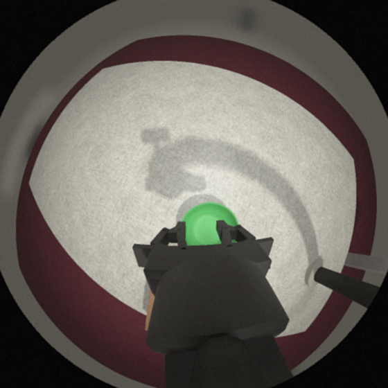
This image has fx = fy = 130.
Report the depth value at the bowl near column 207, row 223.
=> 24.5 cm
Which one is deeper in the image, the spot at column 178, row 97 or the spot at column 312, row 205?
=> the spot at column 178, row 97
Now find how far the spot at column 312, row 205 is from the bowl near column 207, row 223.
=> 30.1 cm
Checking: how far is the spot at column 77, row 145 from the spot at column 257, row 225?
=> 57.8 cm
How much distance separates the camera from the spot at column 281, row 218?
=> 24.6 cm
